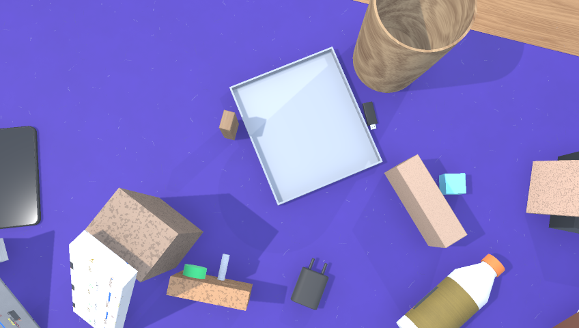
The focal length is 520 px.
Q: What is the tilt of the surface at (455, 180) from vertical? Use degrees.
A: Approximately 90°.
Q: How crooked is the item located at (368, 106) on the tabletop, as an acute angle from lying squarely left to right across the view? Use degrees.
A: Approximately 77°.
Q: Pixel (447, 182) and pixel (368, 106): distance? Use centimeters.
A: Approximately 16 cm.
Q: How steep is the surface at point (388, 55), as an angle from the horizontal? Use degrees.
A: Approximately 89°.
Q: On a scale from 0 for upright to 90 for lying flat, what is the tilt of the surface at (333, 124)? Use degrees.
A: Approximately 90°.
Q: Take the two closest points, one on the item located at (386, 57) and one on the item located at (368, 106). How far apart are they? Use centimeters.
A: Approximately 2 cm.
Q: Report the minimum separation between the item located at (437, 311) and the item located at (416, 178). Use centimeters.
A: Approximately 4 cm.
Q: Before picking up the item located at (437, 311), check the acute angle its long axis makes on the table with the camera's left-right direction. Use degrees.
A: Approximately 40°.
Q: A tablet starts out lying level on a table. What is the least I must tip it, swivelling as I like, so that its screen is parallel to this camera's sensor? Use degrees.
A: Approximately 7°.
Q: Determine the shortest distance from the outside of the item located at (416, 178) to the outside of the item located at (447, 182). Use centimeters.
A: Approximately 2 cm.
